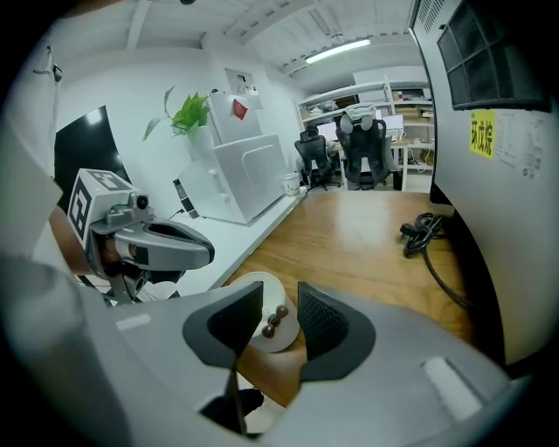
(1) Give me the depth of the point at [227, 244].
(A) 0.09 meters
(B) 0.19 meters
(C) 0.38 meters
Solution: C
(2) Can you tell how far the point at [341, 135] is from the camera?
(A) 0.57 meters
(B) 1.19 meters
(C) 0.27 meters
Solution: B
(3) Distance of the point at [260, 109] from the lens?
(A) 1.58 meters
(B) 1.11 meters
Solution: A
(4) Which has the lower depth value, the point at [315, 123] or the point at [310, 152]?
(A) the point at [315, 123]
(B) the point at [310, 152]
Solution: B
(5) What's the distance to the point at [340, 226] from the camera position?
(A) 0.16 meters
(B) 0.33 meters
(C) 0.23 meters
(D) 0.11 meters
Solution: B
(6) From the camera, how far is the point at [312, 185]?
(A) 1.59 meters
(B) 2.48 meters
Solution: B
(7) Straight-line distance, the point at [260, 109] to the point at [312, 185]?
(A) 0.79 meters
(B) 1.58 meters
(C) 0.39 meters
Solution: B
